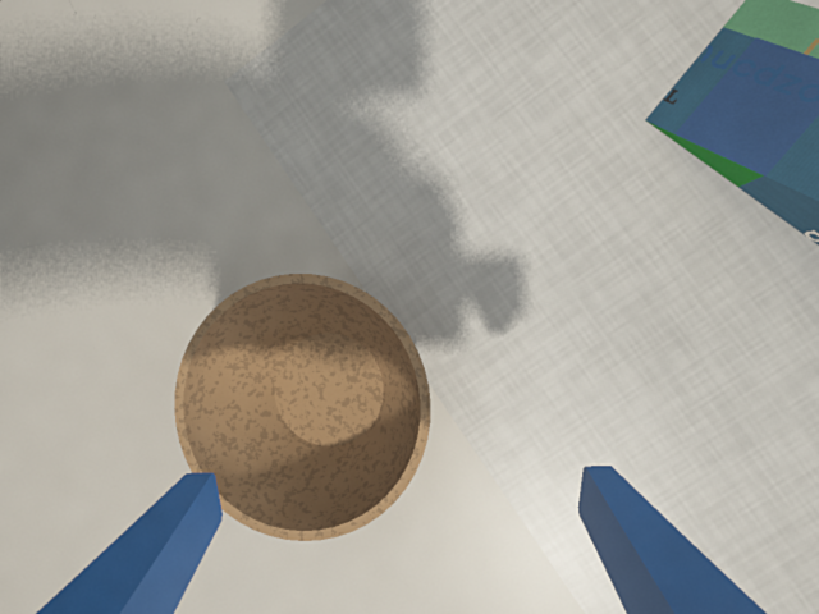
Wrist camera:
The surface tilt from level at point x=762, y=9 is 18°.
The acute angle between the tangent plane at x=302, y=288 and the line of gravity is 17°.
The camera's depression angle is 83°.
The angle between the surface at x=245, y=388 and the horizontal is 53°.
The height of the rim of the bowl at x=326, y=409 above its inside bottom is 3 cm.
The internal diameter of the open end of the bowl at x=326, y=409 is 8 cm.
